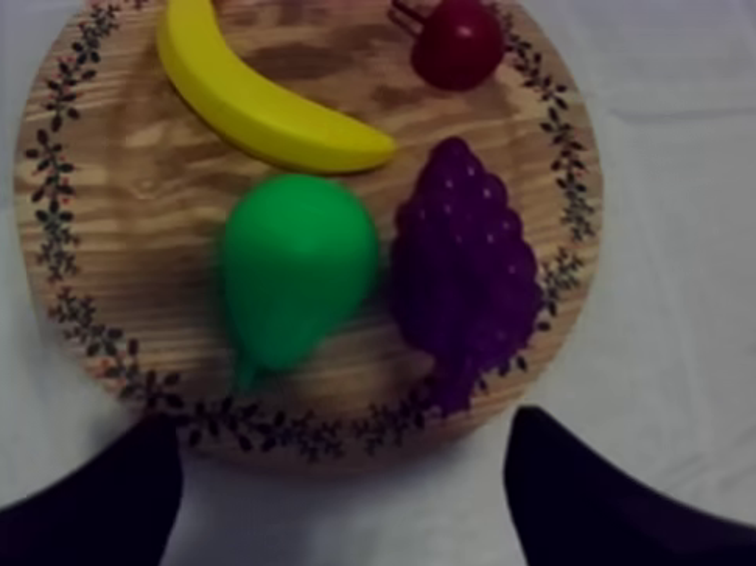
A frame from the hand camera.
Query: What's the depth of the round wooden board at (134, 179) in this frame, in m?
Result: 0.26
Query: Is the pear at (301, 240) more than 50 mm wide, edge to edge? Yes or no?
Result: yes
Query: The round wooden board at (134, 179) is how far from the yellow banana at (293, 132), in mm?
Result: 79
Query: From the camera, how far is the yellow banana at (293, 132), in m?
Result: 0.25
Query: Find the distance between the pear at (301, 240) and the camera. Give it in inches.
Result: 9
